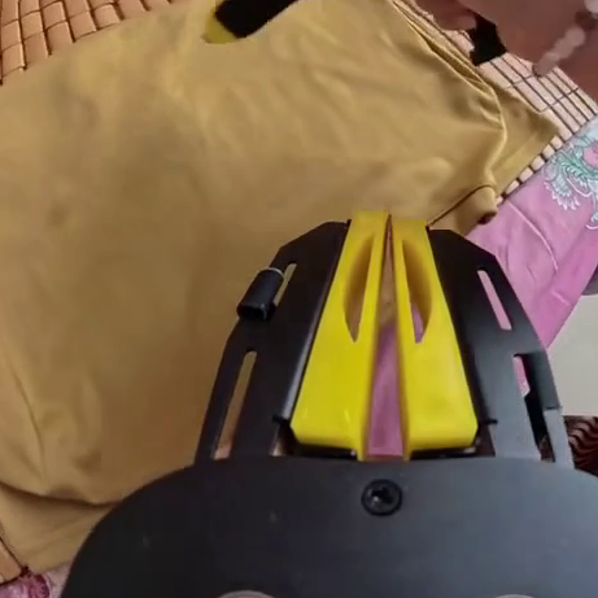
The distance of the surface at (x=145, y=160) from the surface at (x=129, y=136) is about 2.8 centimeters.
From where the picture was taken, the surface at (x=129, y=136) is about 25.1 centimeters away.
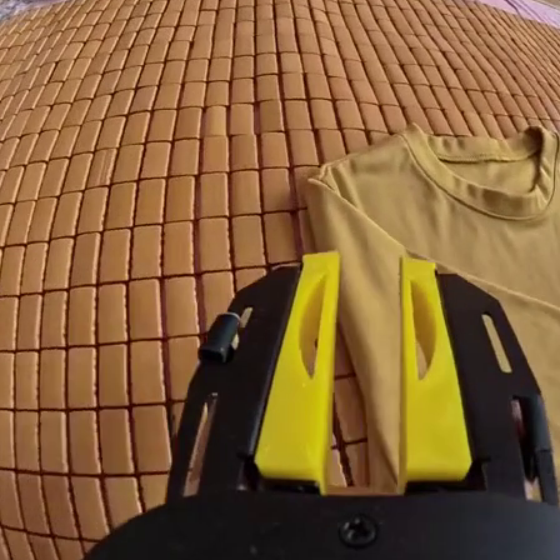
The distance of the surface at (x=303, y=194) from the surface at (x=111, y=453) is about 25.2 centimeters.
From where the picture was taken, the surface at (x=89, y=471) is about 22.1 centimeters away.
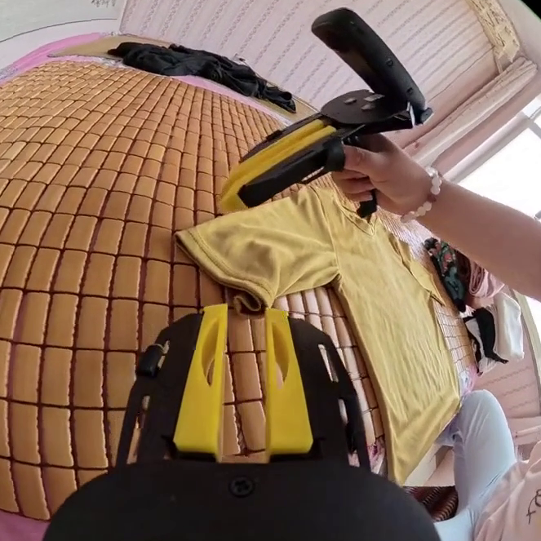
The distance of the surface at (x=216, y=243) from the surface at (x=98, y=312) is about 15.1 centimeters.
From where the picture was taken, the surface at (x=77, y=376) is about 12.4 centimeters away.
